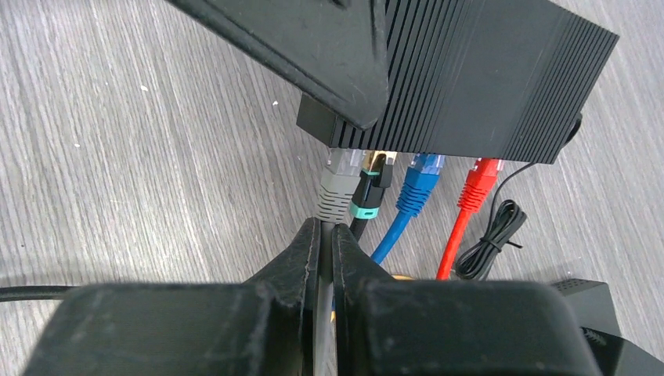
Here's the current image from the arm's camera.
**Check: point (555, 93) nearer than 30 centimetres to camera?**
Yes

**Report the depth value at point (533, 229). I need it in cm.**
~24.4 centimetres

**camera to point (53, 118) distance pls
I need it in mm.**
~175 millimetres

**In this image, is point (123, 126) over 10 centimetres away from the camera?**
Yes

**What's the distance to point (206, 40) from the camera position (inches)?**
~7.9 inches

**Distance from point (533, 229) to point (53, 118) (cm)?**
~30.6 centimetres

